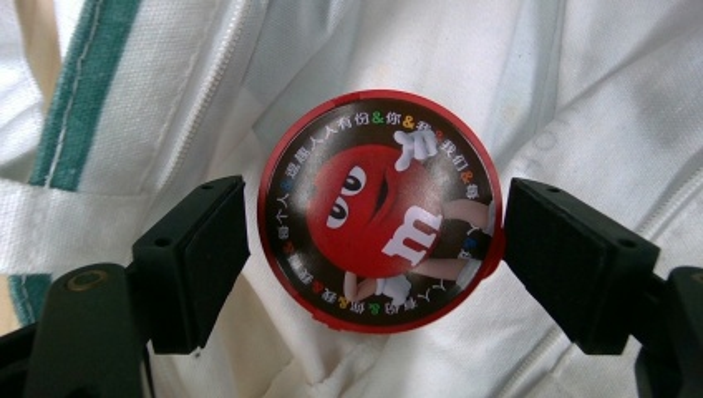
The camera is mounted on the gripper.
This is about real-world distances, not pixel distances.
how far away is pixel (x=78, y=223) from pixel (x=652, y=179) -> 0.19 m.
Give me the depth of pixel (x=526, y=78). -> 0.16 m.
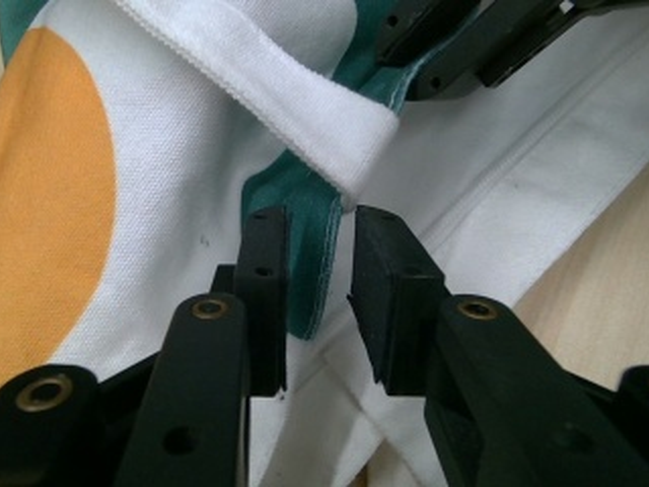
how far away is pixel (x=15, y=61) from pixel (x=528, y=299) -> 0.18 m.
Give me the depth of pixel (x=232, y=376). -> 0.06 m.
